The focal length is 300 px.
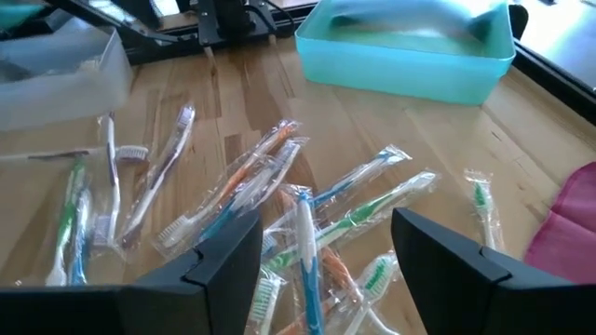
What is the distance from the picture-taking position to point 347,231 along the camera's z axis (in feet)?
0.855

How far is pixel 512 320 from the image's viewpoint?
2.11 inches

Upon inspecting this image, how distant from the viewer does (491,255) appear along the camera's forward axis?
0.069 metres

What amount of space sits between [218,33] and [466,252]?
51.0 cm

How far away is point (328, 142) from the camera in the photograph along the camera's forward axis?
0.340m

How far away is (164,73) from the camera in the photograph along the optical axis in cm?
46.2

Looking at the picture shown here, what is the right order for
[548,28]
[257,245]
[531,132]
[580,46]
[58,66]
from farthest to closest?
1. [548,28]
2. [580,46]
3. [58,66]
4. [531,132]
5. [257,245]

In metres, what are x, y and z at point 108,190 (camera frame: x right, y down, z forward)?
(-0.201, 0.024, 0.307)

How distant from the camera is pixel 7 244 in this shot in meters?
0.281

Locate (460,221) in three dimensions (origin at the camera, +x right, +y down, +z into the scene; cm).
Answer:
(13.8, 4.9, 26.6)

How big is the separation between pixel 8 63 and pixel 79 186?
272mm

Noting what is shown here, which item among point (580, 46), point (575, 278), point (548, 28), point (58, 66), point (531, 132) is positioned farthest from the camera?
point (548, 28)

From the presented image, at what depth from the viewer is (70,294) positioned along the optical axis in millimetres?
34

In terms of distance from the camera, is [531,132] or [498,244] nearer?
[498,244]

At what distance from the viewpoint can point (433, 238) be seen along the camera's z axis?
7.9cm

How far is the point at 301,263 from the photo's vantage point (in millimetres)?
235

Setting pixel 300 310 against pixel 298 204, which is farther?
pixel 298 204

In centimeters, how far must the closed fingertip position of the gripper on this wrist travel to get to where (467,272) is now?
5.1

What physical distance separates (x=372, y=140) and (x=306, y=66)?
141 millimetres

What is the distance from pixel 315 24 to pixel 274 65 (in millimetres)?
83

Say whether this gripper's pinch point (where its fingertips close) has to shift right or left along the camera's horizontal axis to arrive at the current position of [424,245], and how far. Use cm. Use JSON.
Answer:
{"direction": "right", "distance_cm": 2.2}

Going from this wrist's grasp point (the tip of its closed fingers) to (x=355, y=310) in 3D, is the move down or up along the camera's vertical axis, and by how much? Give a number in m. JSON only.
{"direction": "down", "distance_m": 0.088}

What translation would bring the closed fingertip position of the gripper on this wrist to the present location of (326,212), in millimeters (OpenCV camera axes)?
(9, 24, 170)

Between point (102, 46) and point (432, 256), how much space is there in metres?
0.527

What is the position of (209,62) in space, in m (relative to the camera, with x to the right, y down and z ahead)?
(-0.149, -0.163, 0.473)

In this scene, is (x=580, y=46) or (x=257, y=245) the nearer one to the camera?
(x=257, y=245)

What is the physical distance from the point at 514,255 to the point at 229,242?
0.847 feet
